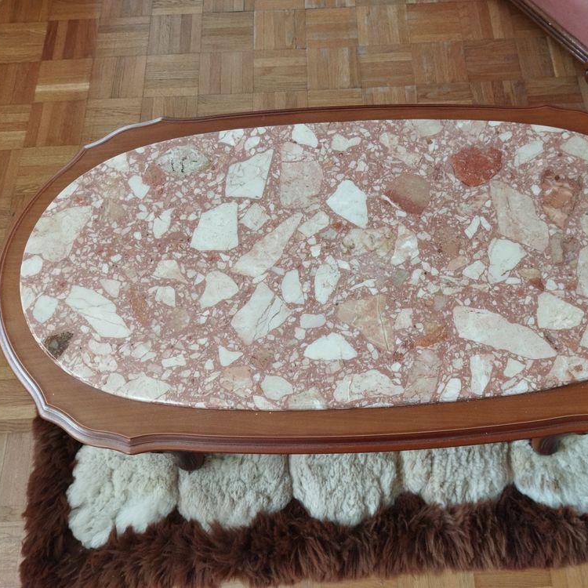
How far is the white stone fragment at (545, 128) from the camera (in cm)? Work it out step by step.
Edge pixels: (531, 127), (563, 130)
True span ≈ 5.8 cm
Span in pixels = √((563 - 531)² + (130 - 127)²) = 32 px
Focal length ≈ 610 px
Depth = focal length × true span / span in pixels = 610 × 5.8 / 32 = 110.6 cm
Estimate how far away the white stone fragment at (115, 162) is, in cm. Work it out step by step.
Edge pixels: (103, 164), (128, 164)
True span ≈ 4.5 cm
Span in pixels = 128 - 103 = 25 px
Depth = focal length × true span / span in pixels = 610 × 4.5 / 25 = 109.8 cm
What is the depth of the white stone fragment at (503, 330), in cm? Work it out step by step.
Edge pixels: (453, 318), (555, 350)
True span ≈ 16.9 cm
Span in pixels = √((555 - 453)² + (350 - 318)²) = 107 px
Depth = focal length × true span / span in pixels = 610 × 16.9 / 107 = 96.3 cm
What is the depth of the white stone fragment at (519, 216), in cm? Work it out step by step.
Edge pixels: (493, 181), (543, 251)
True span ≈ 14.5 cm
Span in pixels = √((543 - 493)² + (251 - 181)²) = 86 px
Depth = focal length × true span / span in pixels = 610 × 14.5 / 86 = 102.8 cm
